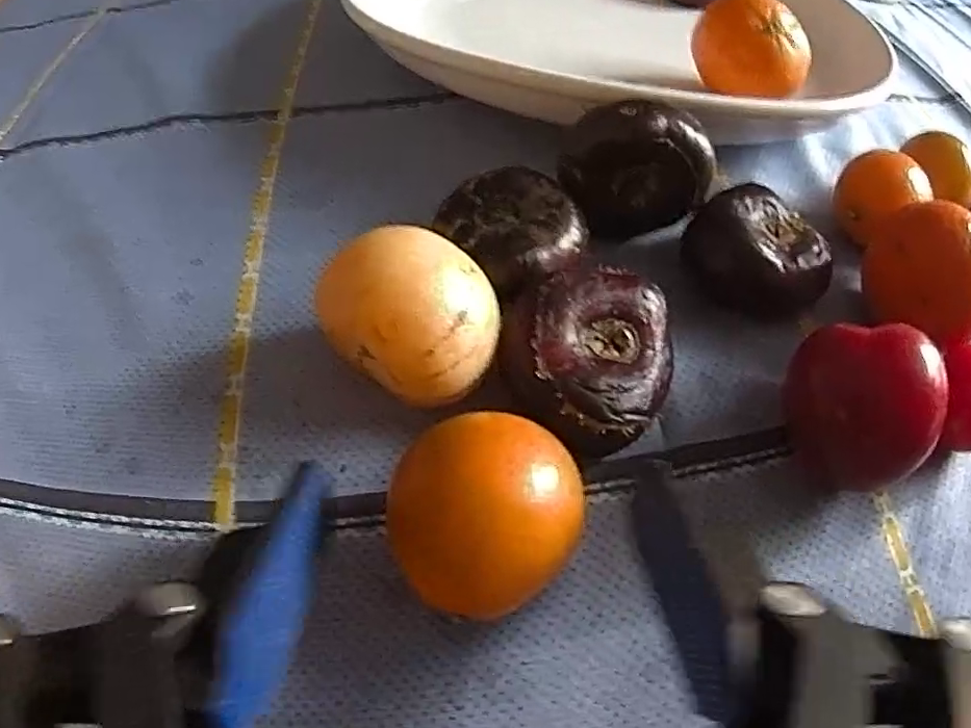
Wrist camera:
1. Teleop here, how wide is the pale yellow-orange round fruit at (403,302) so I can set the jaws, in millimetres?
Just about 41mm.
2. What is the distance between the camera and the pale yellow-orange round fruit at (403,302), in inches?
Close to 5.1in.
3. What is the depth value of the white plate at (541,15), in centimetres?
The camera is 28.8cm from the white plate at (541,15).
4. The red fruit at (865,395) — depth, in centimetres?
11.7cm from the camera.
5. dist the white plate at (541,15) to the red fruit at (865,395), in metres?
About 0.242m.
